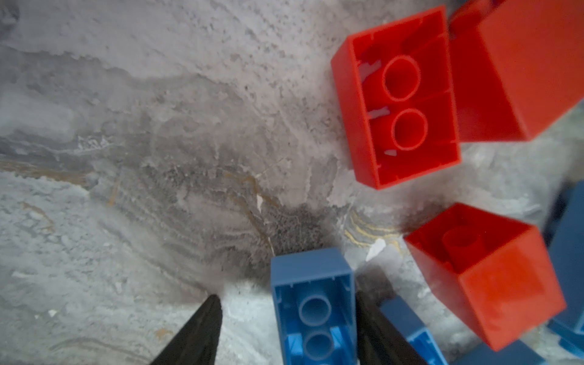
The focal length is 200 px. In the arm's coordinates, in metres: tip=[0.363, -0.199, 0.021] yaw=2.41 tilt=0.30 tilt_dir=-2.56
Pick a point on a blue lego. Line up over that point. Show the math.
Blue lego: at (313, 276)
Spot straight below the gripper: (283, 306)
Gap right in the image ≈ 0.010 m
Gap up in the image ≈ 0.023 m
Image right, in the arm's axes = (cos(yaw), sin(yaw)) = (cos(2.41), sin(2.41)) = (-0.744, 0.668)
Image up, in the arm's axes = (-sin(yaw), cos(yaw)) = (-0.668, -0.744)
Move = gap right × image right + gap up × image up = 0.010 × (-0.744, 0.668) + 0.023 × (-0.668, -0.744) = (-0.023, -0.010) m
Goal = tip + move = (0.363, -0.199) + (-0.023, -0.010) = (0.340, -0.209) m
Distance to move = √((-0.023)² + (-0.010)²) = 0.025 m
Lined up already (within 0.02 m)? 0.025 ≥ 0.02, so no
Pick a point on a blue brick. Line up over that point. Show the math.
Blue brick: at (516, 354)
Spot straight below the gripper: (283, 306)
Gap right in the image ≈ 0.124 m
Gap up in the image ≈ -0.034 m
Image right, in the arm's axes = (cos(yaw), sin(yaw)) = (cos(2.41), sin(2.41)) = (-0.744, 0.668)
Image up, in the arm's axes = (-sin(yaw), cos(yaw)) = (-0.668, -0.744)
Move = gap right × image right + gap up × image up = 0.124 × (-0.744, 0.668) + (-0.034) × (-0.668, -0.744) = (-0.070, 0.108) m
Goal = tip + move = (0.363, -0.199) + (-0.070, 0.108) = (0.293, -0.091) m
Distance to move = √((-0.070)² + 0.108²) = 0.129 m
Lined up already (within 0.02 m)? 0.129 ≥ 0.02, so no
